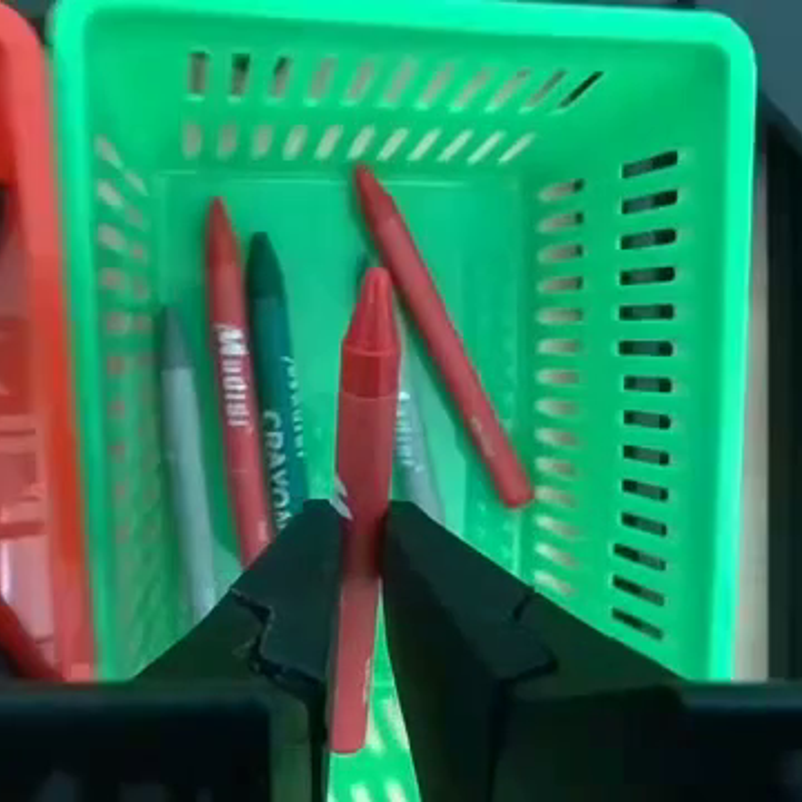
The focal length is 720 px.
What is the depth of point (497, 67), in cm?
12.3
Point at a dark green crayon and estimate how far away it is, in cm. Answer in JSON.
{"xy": [275, 375], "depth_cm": 15.9}
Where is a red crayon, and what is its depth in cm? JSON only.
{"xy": [428, 315], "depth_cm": 16.6}
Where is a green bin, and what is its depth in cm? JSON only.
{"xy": [549, 121], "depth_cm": 14.3}
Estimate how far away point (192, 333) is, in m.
0.161
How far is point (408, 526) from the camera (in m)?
0.096
